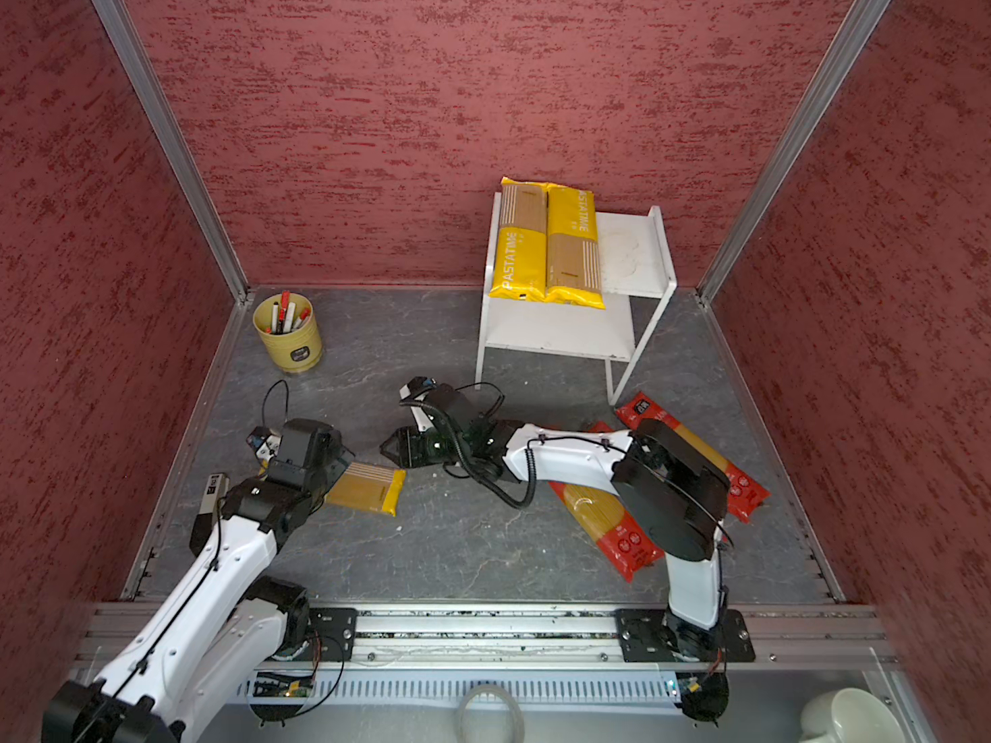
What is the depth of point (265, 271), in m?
1.236
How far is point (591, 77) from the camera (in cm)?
85.9
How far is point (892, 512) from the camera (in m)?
0.749
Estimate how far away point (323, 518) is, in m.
0.868
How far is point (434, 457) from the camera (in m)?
0.764
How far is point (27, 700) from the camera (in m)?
0.651
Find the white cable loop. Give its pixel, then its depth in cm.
(493, 688), 71.4 cm
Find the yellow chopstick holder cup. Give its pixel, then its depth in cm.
(287, 324), 102.2 cm
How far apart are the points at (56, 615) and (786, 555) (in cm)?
115.1
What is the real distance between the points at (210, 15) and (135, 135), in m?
0.248
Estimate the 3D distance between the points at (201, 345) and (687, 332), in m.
1.125
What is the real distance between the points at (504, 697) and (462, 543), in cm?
22.4
